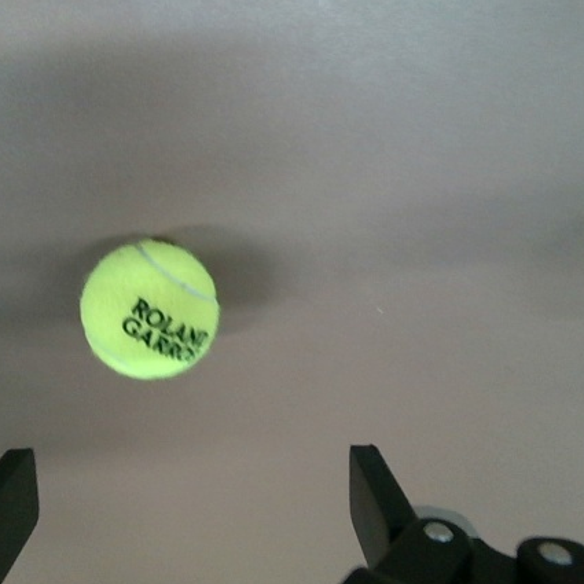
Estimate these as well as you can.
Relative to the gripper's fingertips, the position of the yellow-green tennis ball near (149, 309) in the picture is higher.
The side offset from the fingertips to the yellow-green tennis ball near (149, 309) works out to 2.4 centimetres to the left.
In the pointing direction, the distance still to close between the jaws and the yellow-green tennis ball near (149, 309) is 7.8 centimetres.
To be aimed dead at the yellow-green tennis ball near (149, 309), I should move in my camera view up.
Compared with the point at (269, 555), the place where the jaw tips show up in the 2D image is higher.
